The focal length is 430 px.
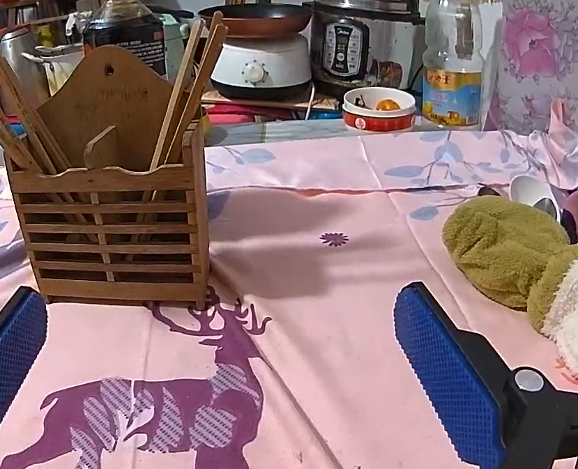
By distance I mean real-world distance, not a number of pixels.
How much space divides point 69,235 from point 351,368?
223 mm

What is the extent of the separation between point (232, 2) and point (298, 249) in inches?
84.80

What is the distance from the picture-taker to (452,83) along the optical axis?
625 mm

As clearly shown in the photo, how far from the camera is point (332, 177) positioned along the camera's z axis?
1.699 feet

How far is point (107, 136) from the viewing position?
0.29 meters

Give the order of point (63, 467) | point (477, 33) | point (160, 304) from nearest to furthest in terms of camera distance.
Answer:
point (63, 467) → point (160, 304) → point (477, 33)

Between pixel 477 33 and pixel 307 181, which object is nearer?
pixel 307 181

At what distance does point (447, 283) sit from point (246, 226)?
0.657 ft

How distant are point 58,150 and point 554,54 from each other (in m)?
0.64

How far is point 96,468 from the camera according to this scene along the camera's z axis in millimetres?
195

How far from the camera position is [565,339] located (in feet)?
0.83

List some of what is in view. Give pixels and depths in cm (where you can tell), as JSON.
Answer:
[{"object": "pink deer-print tablecloth", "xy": [290, 244], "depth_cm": 39.9}, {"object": "spoon", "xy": [535, 195], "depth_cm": 43.1}, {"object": "green plush mitt", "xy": [519, 257], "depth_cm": 29.1}, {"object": "small bowl", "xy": [380, 108]}, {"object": "slatted wooden utensil holder", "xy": [115, 225], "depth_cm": 28.9}, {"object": "oil bottle", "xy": [450, 56], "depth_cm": 62.8}]

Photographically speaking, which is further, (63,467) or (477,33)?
(477,33)

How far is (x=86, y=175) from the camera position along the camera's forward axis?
269mm

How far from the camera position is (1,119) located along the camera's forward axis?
0.24m

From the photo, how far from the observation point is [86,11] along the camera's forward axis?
1.72m

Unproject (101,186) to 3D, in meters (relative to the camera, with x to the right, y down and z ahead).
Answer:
(-0.128, -0.031, 0.274)

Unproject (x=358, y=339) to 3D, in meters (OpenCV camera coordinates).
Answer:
(0.049, 0.074, 0.293)
